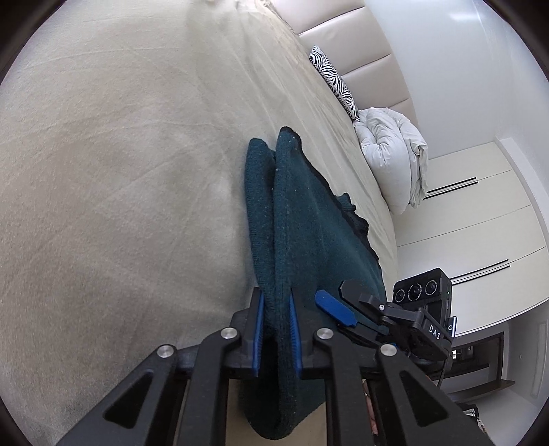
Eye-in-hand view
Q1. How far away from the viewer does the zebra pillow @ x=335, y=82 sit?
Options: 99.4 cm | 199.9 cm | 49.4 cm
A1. 99.4 cm

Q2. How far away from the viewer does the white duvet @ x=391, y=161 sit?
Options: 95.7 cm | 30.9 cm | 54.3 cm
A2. 95.7 cm

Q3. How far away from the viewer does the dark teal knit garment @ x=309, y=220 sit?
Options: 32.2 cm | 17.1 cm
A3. 17.1 cm

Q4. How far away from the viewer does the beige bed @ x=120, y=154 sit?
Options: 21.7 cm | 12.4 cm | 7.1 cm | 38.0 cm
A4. 7.1 cm

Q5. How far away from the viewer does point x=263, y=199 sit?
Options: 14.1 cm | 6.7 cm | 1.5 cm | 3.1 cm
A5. 14.1 cm

